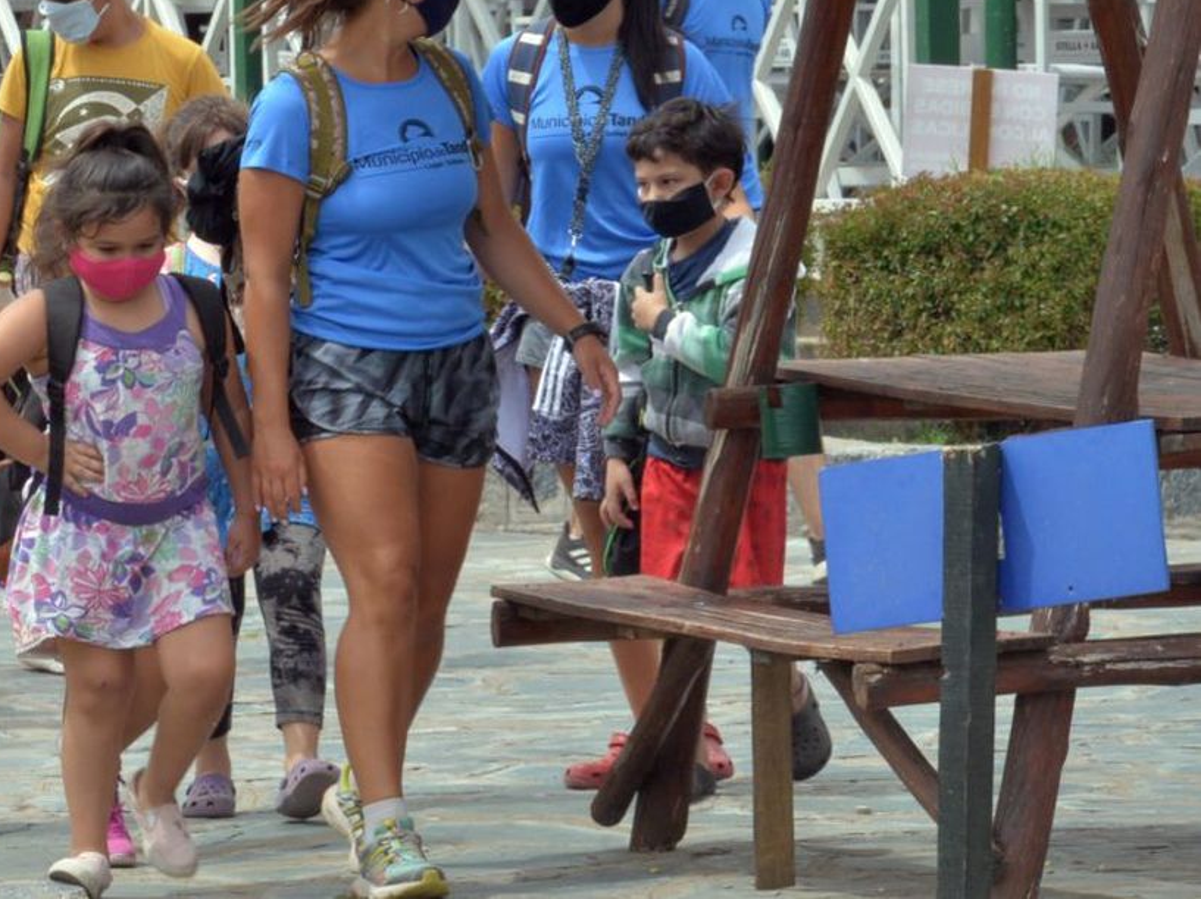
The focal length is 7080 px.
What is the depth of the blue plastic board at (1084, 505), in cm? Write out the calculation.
Edge pixels: (1082, 426), (1082, 605)
True span: about 24.8 cm
Span in pixels = 605 - 426 = 179 px
Distance from the camera = focal length * true span / span in pixels = 7080 * 24.8 / 179 = 980.9 cm
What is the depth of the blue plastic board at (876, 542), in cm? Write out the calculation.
Edge pixels: (884, 456), (884, 629)
True span: about 25.0 cm
Span in pixels = 629 - 456 = 173 px
Distance from the camera = focal length * true span / span in pixels = 7080 * 25.0 / 173 = 1023.1 cm
